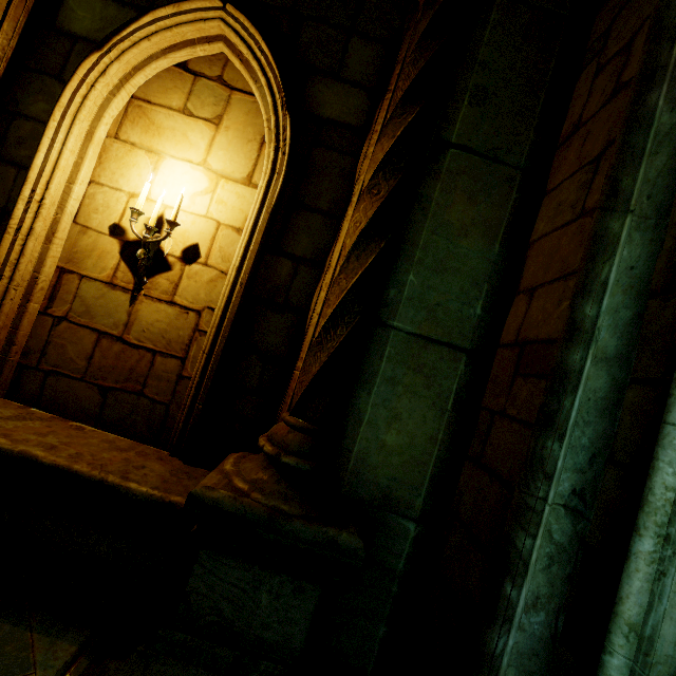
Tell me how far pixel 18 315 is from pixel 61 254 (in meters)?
0.66

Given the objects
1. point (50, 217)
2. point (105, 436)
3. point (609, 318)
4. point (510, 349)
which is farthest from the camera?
point (50, 217)

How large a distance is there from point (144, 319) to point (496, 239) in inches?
121

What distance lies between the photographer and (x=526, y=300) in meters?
2.06

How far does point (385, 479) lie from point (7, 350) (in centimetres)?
345

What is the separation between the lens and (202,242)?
3.19 metres

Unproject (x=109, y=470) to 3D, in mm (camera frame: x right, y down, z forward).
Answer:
(-1583, 918, 2340)

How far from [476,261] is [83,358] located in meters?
3.49

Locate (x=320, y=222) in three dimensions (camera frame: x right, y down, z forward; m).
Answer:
(-0.16, -1.03, 3.02)

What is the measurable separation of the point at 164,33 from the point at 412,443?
164 inches

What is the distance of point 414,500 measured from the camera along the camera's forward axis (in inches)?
91.2

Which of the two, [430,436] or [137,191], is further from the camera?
[137,191]

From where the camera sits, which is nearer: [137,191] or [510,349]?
[510,349]

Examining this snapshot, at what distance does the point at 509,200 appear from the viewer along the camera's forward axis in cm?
245

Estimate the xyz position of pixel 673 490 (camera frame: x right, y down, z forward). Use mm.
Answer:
(1037, 472, 1045)

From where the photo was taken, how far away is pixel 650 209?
4.85 feet

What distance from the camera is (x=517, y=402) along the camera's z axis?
1.82 meters

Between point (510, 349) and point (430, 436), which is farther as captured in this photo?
point (430, 436)

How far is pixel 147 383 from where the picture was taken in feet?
10.2

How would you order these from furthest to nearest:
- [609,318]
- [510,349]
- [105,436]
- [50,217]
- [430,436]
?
[50,217]
[105,436]
[430,436]
[510,349]
[609,318]

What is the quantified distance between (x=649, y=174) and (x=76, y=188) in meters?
4.19

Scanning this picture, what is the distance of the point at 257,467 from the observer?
96.9 inches

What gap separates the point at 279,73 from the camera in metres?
3.02
